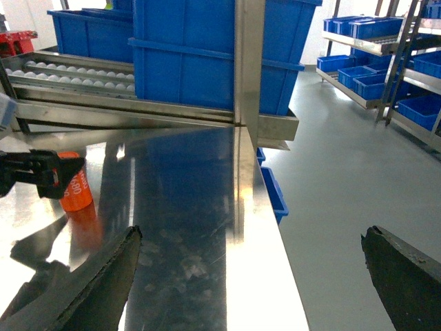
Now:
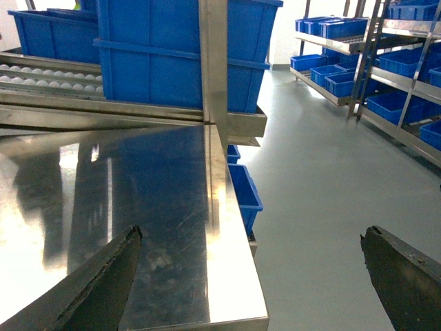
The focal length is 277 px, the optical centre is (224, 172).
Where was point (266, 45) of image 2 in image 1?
[301, 45]
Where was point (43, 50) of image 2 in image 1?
[77, 49]
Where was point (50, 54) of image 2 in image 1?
[84, 52]
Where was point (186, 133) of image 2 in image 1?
[216, 134]
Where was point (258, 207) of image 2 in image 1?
[283, 211]
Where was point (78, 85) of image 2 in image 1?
[110, 83]
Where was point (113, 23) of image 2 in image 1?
[148, 22]
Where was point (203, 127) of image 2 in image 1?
[233, 128]
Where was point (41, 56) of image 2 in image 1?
[75, 54]
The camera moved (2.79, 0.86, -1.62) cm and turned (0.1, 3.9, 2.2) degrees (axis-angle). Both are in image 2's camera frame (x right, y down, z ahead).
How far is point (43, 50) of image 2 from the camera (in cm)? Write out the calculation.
In image 1: (77, 49)
Lens distortion: small
Without the rotation = (77, 49) rotated by (-0.1, -3.9, -2.2) degrees = (47, 51)
Parallax in x = 47 - 43 = 4 px, too small to triangulate
Estimated depth ~ 112.0 cm
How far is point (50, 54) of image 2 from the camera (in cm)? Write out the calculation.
In image 1: (84, 52)
Lens distortion: small
Without the rotation = (84, 52) rotated by (-0.1, -3.9, -2.2) degrees = (55, 54)
Parallax in x = 55 - 50 = 5 px, too small to triangulate
Estimated depth ~ 113.1 cm
